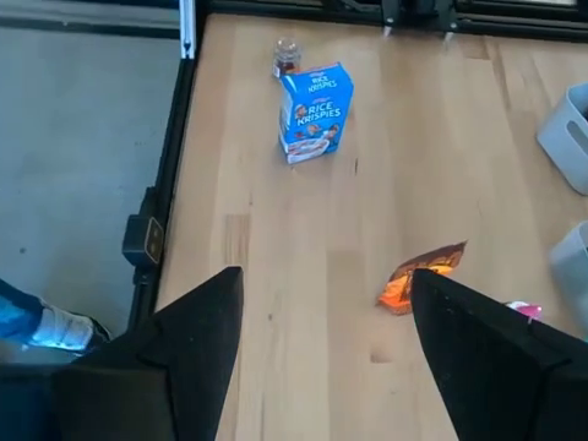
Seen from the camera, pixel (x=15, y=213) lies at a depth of one thousand three hundred seventy millimetres.
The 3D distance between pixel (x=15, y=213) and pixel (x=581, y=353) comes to one thousand six hundred fifty-five millimetres.
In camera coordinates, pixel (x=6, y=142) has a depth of one thousand four hundred eighty-nine millimetres.
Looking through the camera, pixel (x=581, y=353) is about sixty-two millimetres away.
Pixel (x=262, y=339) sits four hundred thirty-six millimetres from the camera.
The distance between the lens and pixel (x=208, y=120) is five hundred sixty millimetres.
